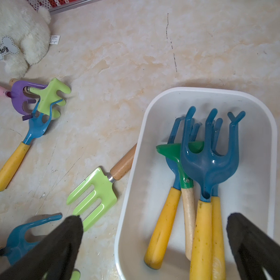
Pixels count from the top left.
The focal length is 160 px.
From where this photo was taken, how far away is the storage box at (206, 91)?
0.207m

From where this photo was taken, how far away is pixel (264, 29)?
0.268m

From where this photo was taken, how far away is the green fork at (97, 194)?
0.286m

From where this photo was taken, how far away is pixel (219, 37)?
0.292m

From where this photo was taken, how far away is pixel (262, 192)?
0.171m

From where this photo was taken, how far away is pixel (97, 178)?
0.295m

